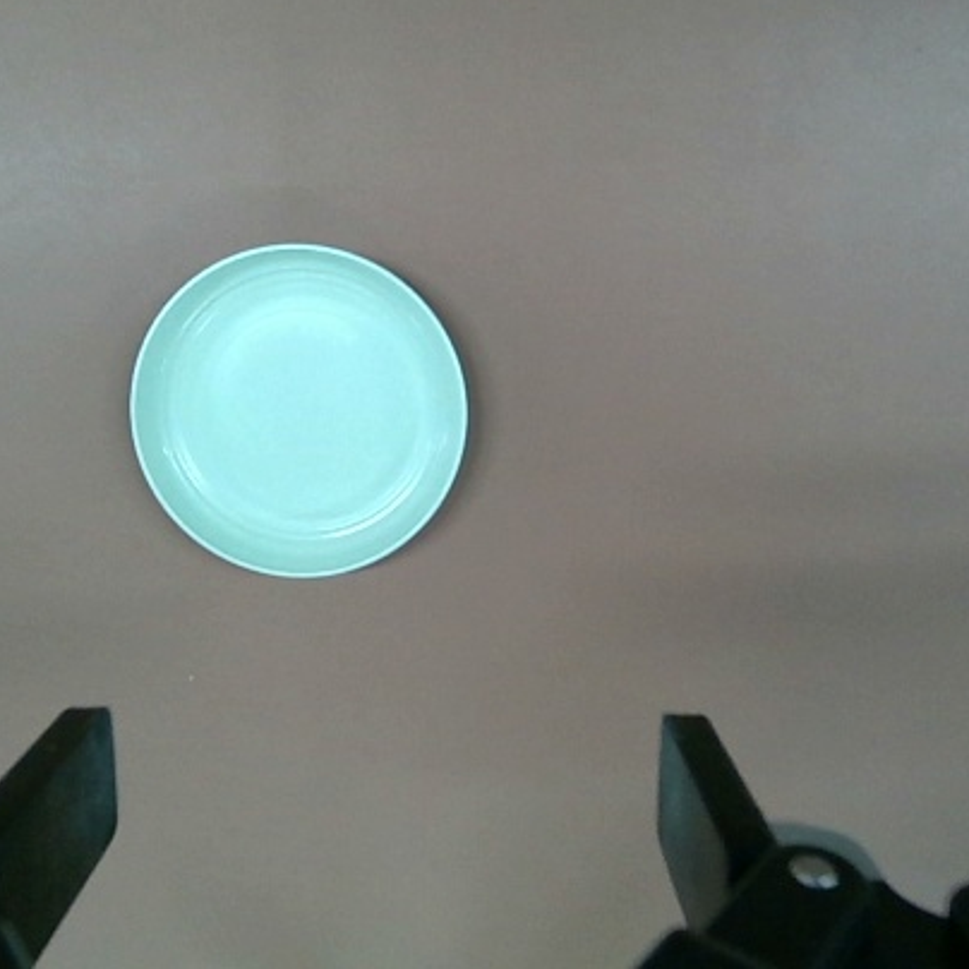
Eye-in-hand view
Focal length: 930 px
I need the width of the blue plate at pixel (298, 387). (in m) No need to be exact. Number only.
0.20
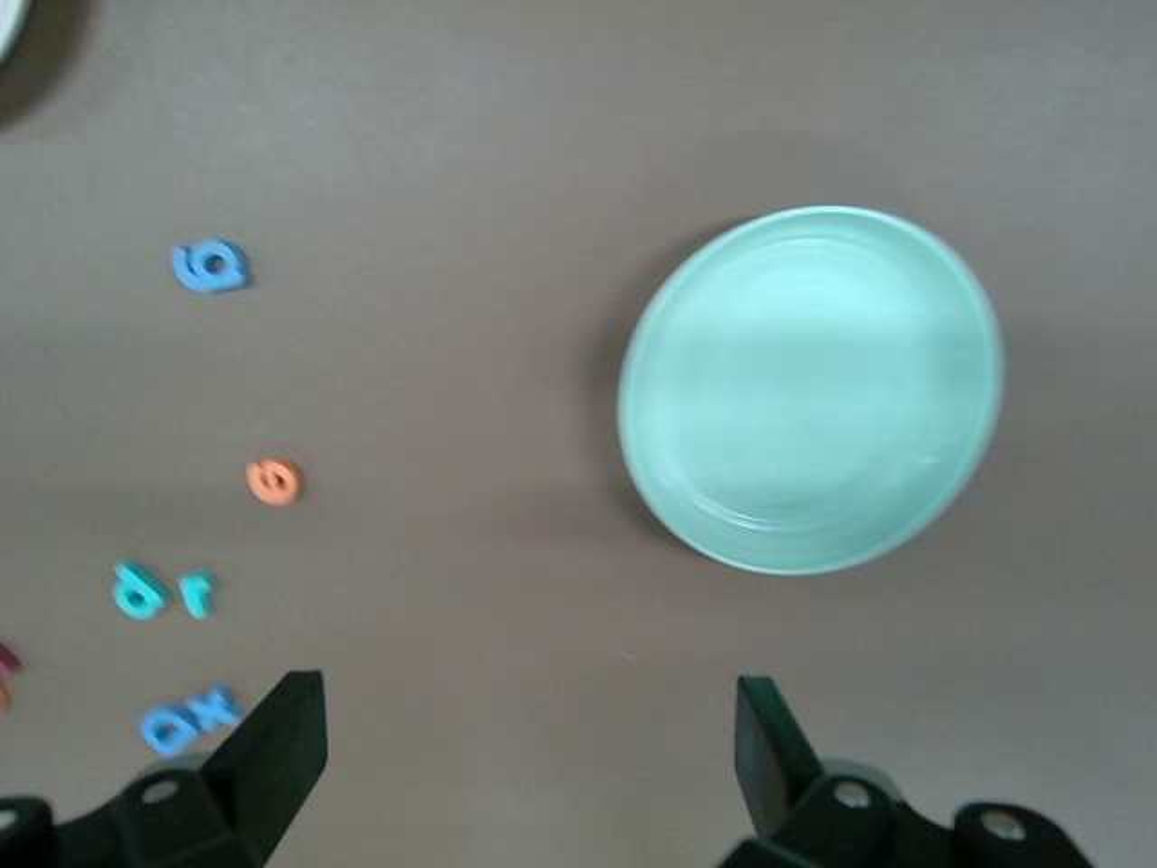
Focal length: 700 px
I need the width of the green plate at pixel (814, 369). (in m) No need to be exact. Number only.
0.20
